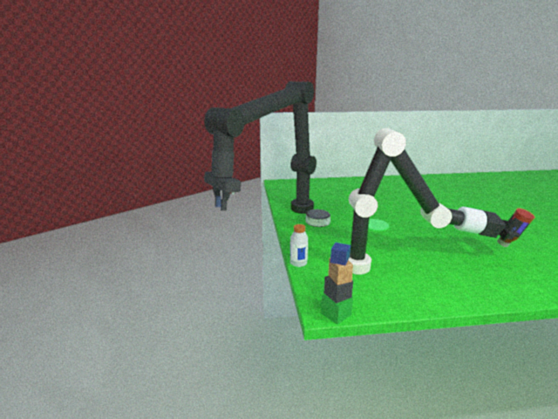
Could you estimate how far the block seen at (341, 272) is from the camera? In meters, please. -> 0.713
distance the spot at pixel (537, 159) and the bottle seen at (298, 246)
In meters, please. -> 1.629
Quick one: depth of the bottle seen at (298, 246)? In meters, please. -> 0.939
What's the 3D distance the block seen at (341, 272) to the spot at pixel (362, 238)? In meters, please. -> 0.211
